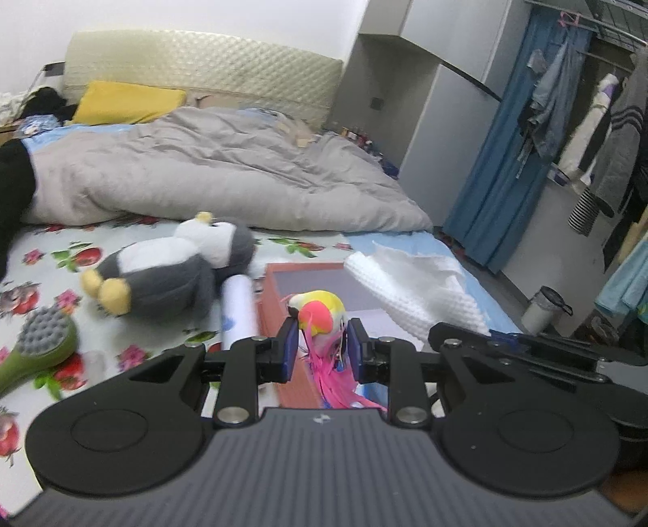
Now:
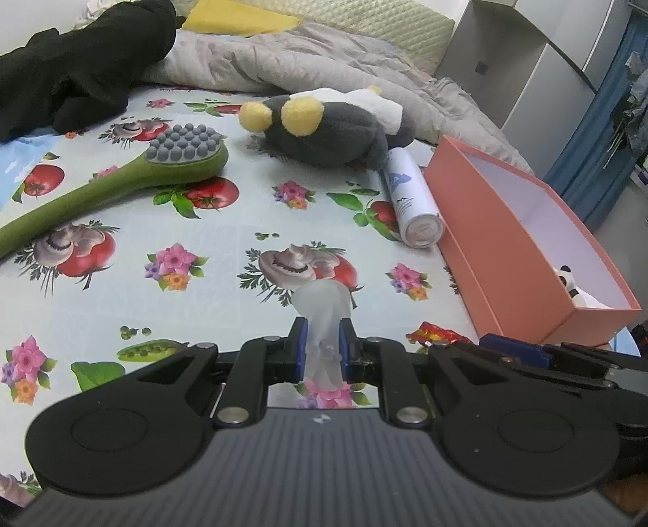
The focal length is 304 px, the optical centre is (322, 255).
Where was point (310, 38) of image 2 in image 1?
[181, 125]
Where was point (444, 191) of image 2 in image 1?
[270, 329]
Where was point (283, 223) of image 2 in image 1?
hidden
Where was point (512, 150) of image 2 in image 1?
[401, 201]
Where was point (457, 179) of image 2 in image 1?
[276, 321]
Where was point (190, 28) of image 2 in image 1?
[80, 121]
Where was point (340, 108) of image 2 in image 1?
[145, 281]
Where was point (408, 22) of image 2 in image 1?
[293, 73]
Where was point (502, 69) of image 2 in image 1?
[397, 100]
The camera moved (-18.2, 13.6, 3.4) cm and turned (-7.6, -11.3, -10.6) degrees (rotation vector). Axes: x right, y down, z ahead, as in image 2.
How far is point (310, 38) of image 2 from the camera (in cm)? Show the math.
In image 1: (181, 125)
Lens distortion: too large to triangulate
Depth ~ 92.9 cm
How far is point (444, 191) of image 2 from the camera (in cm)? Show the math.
In image 1: (270, 329)
Lens distortion: too large to triangulate
Depth ~ 41.6 cm
